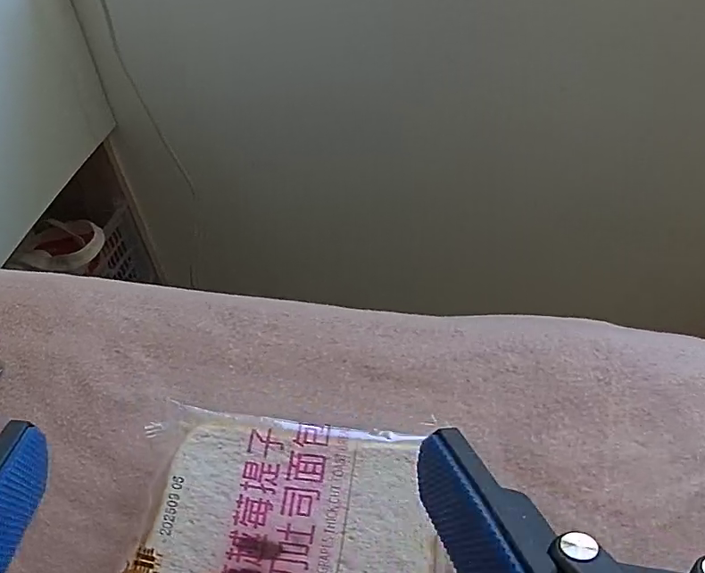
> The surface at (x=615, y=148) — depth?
The range from the camera to the surface at (x=615, y=148) is 57 cm.
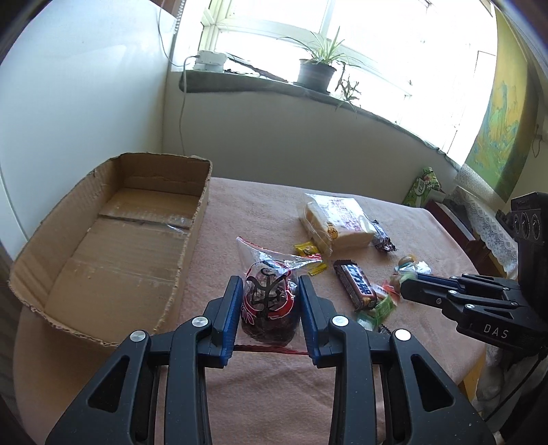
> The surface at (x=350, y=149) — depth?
The range from the camera to the surface at (x=350, y=149) is 76 cm.
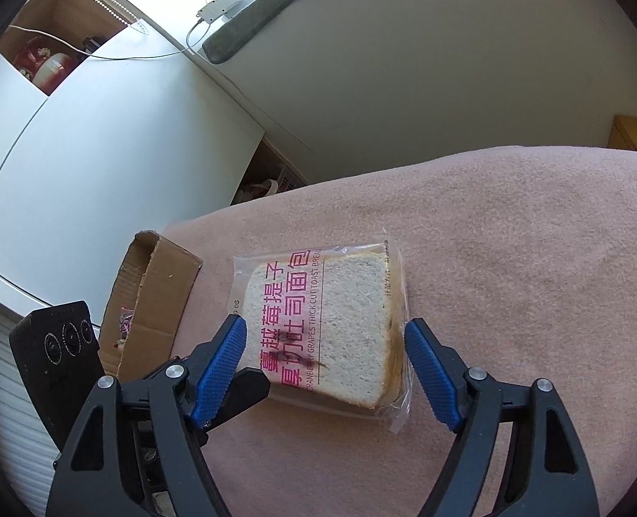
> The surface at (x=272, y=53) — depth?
The range from the camera to the surface at (x=272, y=53) is 41 cm.
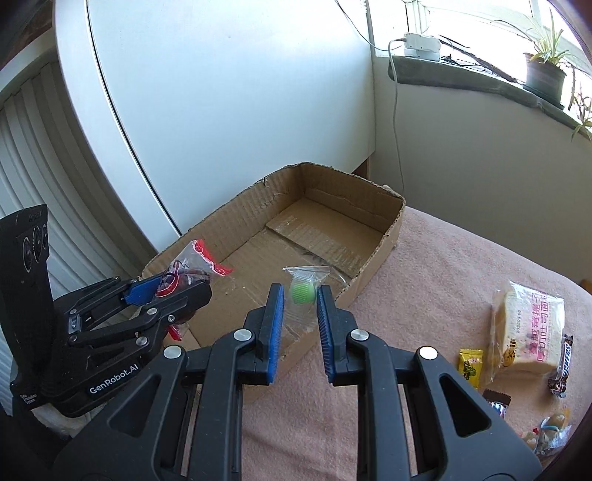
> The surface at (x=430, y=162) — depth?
The range from the camera to the surface at (x=430, y=162) is 55 cm.
